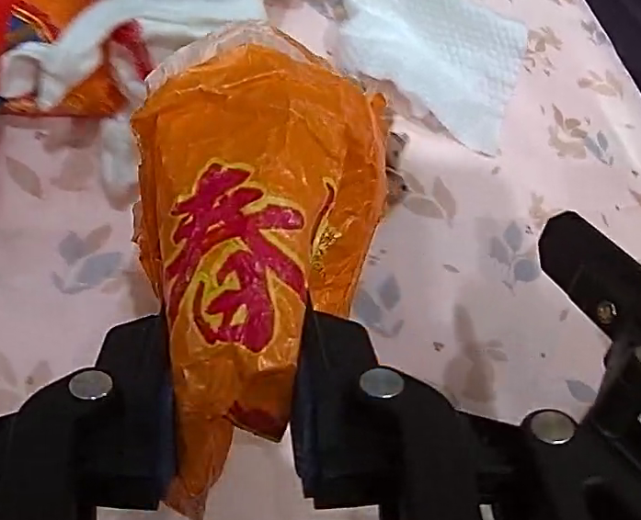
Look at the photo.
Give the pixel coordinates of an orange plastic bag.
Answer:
<252, 196>
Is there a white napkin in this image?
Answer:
yes
